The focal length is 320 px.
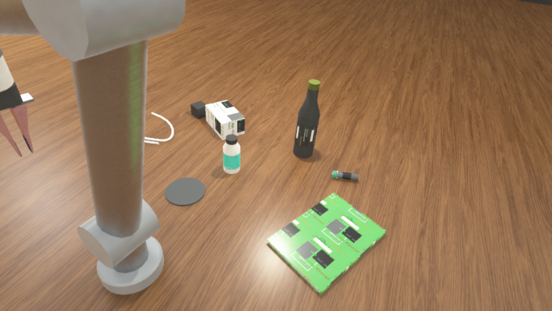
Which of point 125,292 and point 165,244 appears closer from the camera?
point 125,292

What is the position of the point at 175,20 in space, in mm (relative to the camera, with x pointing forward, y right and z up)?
(298, -93, 125)

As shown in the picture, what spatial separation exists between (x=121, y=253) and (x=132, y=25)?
39.9cm

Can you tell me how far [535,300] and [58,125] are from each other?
1.293 metres

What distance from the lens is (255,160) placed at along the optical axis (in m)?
0.929

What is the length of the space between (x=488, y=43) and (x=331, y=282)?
2047 millimetres

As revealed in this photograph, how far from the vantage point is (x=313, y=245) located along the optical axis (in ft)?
2.296

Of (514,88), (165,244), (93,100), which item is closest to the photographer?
(93,100)

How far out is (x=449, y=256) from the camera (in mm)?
719

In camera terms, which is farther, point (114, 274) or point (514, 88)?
point (514, 88)

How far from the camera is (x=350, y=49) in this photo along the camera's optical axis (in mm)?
1714

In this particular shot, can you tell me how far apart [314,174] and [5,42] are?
1.526 m

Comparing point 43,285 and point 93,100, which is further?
point 43,285

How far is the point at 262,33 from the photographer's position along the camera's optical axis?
5.919ft

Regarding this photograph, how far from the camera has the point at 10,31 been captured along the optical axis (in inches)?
13.97

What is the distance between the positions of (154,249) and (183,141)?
1.340ft

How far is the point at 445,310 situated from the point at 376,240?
180mm

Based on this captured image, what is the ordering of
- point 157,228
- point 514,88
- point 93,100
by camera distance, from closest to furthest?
point 93,100, point 157,228, point 514,88

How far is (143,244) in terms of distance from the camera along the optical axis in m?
0.591

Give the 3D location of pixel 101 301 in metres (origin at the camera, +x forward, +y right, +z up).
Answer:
(0.581, -0.314, -0.263)

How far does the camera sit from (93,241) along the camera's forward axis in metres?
0.515

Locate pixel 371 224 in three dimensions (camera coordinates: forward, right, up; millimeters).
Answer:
(760, 226, -162)

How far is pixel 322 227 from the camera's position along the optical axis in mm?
741
